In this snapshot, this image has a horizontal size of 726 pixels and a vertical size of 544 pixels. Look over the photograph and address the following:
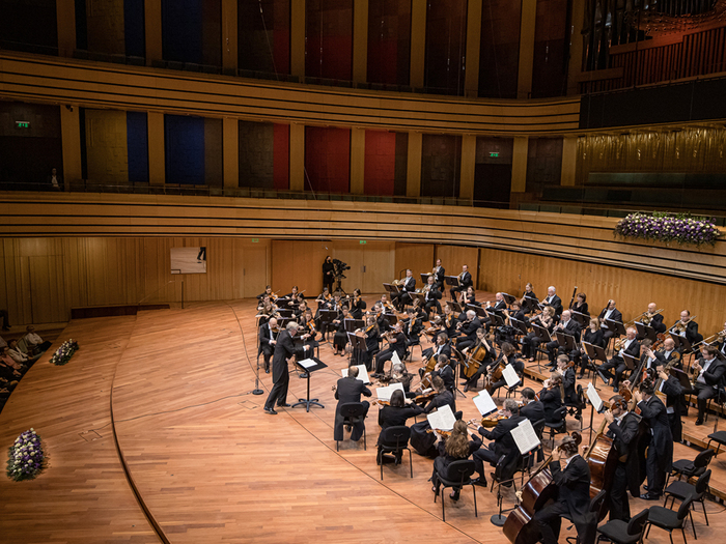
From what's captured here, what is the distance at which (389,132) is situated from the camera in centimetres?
2079

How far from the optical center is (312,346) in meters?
11.6

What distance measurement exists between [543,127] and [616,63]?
8.74 feet

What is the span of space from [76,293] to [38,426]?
791cm

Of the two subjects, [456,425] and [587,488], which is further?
[456,425]

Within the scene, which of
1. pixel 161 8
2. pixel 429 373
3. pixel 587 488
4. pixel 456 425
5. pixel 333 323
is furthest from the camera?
pixel 161 8

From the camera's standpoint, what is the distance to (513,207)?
19.7 meters

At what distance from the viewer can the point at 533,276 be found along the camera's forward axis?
1768 centimetres

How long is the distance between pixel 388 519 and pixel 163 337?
893cm

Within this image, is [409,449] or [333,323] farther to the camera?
[333,323]

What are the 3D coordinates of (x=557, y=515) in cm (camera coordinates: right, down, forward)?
(184, 232, 584)

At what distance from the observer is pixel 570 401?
8655mm

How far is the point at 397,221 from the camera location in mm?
18963

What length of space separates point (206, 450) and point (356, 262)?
1199 centimetres

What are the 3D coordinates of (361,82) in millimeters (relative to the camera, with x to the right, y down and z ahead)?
(-73, -6301, 19827)

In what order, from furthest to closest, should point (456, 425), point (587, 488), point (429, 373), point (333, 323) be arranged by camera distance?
point (333, 323) > point (429, 373) > point (456, 425) > point (587, 488)

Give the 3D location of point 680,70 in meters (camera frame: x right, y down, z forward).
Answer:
(8.25, -5.24, 16.02)

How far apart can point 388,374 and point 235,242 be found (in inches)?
355

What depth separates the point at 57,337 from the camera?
14.9 meters

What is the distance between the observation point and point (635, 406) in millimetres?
6695

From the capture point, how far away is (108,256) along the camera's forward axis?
54.7 feet

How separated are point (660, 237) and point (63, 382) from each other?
500 inches

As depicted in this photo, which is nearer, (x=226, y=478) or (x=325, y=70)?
(x=226, y=478)
